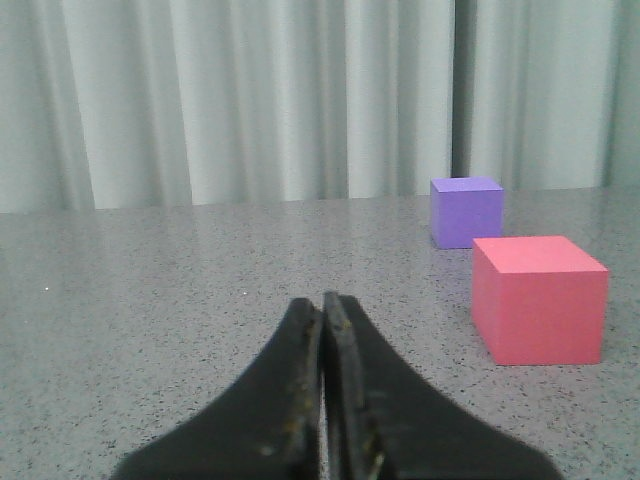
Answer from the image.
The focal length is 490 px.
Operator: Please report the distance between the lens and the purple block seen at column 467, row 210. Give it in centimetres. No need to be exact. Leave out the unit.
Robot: 48
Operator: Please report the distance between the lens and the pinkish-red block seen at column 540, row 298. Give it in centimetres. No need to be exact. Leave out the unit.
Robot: 28
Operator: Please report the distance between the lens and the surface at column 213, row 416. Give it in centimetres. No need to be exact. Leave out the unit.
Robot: 7
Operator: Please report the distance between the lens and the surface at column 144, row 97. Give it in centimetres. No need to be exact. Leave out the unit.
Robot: 72
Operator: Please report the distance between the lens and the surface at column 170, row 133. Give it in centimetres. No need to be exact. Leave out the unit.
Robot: 73
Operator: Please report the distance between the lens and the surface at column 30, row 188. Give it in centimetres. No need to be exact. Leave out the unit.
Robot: 73
